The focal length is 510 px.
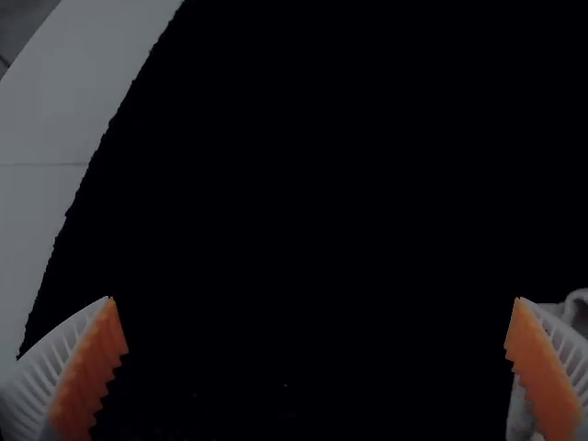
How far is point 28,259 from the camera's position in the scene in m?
0.283

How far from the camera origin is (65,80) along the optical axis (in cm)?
37.6

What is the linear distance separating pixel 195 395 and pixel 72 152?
0.214m

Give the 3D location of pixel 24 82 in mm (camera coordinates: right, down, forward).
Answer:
(-287, -142, 388)

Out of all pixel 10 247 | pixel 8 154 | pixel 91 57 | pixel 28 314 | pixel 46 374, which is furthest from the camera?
pixel 91 57

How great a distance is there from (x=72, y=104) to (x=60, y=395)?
0.336 metres

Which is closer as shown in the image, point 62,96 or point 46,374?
point 46,374

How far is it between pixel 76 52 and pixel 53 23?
104 mm

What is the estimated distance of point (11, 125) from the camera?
355mm

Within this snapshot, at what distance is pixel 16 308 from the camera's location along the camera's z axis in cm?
26.4

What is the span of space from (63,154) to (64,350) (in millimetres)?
276

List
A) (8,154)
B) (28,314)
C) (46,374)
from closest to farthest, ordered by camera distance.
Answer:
(46,374)
(28,314)
(8,154)

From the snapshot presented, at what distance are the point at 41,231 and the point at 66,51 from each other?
211 mm

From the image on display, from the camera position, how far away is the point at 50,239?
292 millimetres

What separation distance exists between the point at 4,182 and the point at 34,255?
3.42 inches

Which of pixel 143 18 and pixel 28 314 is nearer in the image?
pixel 28 314

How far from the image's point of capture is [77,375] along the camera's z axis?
0.316 ft

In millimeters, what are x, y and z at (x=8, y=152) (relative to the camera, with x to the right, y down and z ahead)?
(-258, -64, 337)

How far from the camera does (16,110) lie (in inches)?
14.35

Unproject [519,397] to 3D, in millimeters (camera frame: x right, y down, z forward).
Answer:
(87, 73, 194)

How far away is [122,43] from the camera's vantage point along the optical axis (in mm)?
393

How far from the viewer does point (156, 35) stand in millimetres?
391

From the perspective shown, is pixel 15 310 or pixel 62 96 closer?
pixel 15 310
